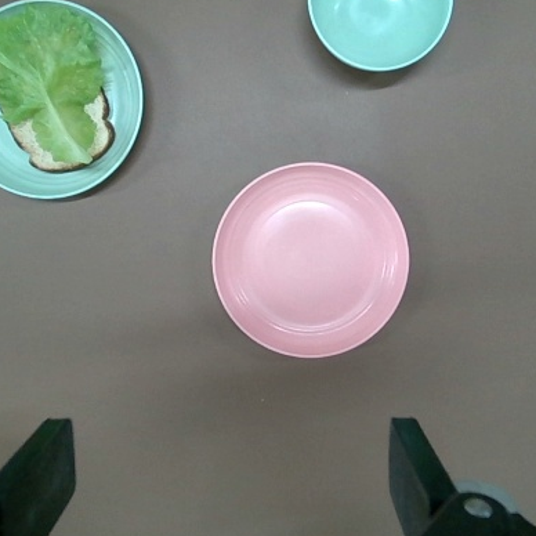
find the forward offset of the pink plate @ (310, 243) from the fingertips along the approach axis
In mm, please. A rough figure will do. 397 millimetres
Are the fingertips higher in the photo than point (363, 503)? yes
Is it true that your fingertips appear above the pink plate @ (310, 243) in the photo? no
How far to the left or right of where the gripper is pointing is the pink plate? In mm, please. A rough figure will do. 55 millimetres right
